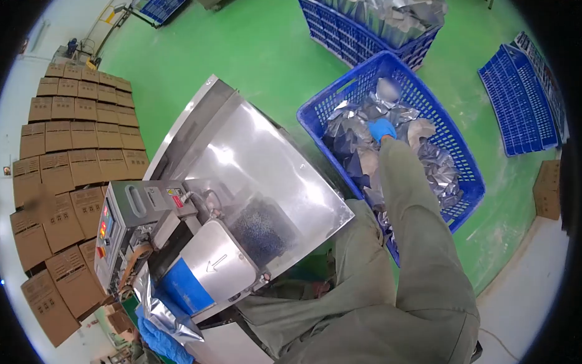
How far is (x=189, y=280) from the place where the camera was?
1.246ft

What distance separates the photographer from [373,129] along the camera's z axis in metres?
0.558

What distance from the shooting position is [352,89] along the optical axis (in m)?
0.614

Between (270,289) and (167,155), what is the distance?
24.00 inches

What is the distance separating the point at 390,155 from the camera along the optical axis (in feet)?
1.390

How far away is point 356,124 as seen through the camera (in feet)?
2.113

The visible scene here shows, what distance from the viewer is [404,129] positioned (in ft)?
1.893

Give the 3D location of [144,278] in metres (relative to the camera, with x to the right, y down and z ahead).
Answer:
(-0.422, 0.277, 0.382)

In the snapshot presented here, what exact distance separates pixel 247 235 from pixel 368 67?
0.649 m

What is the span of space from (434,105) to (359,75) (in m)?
0.278

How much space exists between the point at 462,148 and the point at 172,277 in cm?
97.4

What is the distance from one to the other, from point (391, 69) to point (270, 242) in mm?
711

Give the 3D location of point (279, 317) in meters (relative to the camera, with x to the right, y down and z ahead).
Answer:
(-0.031, 0.401, 0.465)

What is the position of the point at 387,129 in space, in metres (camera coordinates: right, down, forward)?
(0.304, -0.166, 0.532)

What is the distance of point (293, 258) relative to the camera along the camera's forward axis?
1.517 feet

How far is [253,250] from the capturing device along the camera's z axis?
488mm

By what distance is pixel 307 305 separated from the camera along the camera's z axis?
0.441 m

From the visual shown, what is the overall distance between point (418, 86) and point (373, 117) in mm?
269
